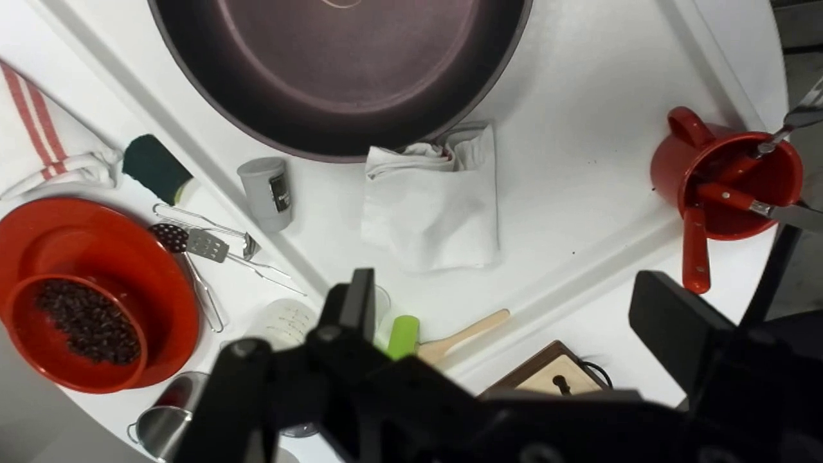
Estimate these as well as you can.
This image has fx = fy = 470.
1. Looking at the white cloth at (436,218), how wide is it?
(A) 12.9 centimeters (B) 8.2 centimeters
A
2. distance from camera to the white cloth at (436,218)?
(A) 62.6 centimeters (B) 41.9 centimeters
B
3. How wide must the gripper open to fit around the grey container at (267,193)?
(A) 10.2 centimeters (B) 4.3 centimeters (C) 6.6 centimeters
B
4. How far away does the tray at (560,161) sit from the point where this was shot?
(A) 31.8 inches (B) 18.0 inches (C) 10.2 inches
B
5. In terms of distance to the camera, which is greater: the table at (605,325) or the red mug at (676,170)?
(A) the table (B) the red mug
A
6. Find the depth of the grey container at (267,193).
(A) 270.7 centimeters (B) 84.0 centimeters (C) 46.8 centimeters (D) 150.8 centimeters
C
